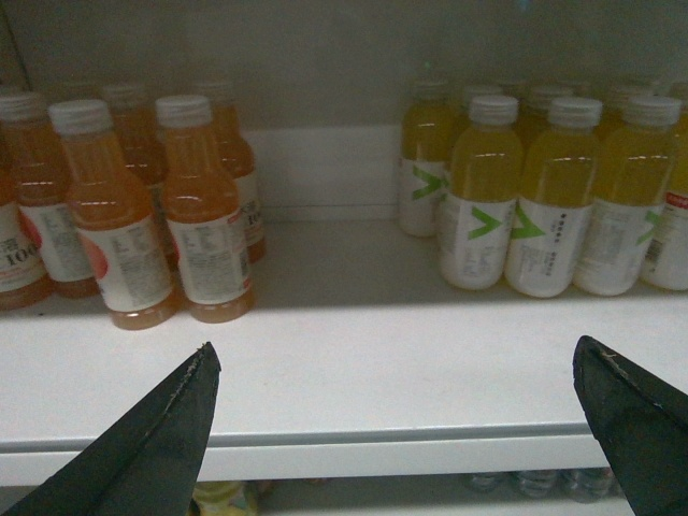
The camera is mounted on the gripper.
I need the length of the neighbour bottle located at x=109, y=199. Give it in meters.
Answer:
0.195m.
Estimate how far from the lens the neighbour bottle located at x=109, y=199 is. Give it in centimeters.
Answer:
34.2cm.
